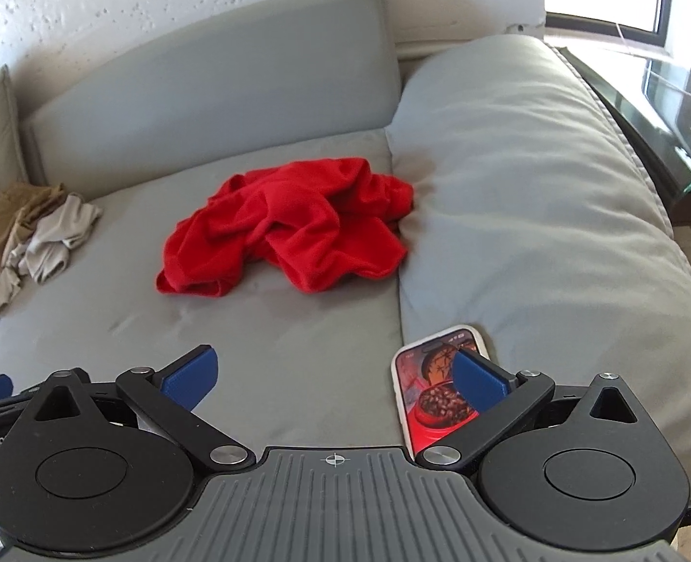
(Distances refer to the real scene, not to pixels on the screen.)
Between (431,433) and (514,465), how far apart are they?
23.0cm

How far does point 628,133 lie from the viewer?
1.492ft

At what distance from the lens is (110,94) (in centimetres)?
55.6

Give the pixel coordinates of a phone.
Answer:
(438, 389)

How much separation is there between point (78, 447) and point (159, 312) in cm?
40.8

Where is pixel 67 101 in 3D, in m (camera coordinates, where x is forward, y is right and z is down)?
(0.558, -0.631, -0.402)

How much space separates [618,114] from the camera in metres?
0.469

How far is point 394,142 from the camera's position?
53.0 cm

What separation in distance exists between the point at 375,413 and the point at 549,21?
3.098 ft

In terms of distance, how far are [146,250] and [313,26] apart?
0.460 m

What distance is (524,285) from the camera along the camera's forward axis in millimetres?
292

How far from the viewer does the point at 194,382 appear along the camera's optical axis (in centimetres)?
10.6

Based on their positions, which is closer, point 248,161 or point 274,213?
point 274,213

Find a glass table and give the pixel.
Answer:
[670,123]

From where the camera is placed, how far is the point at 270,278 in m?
0.418

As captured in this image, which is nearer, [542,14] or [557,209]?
[557,209]

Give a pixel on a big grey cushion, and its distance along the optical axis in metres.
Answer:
(525,205), 0.326 metres

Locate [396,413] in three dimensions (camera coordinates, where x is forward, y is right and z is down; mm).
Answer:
(302, 45, 117)

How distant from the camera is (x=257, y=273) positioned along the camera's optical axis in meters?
0.426

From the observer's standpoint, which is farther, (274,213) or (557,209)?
(274,213)
